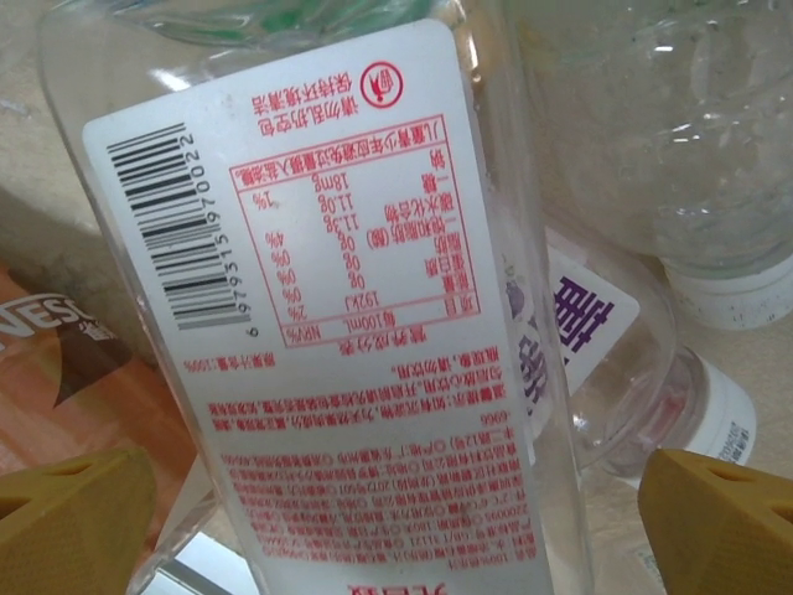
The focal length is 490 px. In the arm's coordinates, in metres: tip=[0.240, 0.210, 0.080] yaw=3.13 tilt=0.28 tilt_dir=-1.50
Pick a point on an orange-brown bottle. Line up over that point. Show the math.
Orange-brown bottle: pixel (78, 396)
Spot straight below the gripper: (397, 470)
Gap right in the picture ≈ -0.081 m
Gap up in the picture ≈ 0.003 m
Picture right, in the arm's axes = (cos(yaw), sin(yaw)) = (cos(3.13), sin(3.13)) = (-1.000, 0.012)
Picture up, in the arm's axes = (-sin(yaw), cos(yaw)) = (-0.012, -1.000)
Move = gap right · picture right + gap up · picture up = -0.081 · (-1.000, 0.012) + 0.003 · (-0.012, -1.000) = (0.081, -0.004) m
Target = tip + move = (0.240, 0.210) + (0.081, -0.004) = (0.321, 0.206) m
Length of the move = √(0.081² + (-0.004)²) = 0.081 m
Already lined up (within 0.02 m)? 0.081 ≥ 0.02, so no
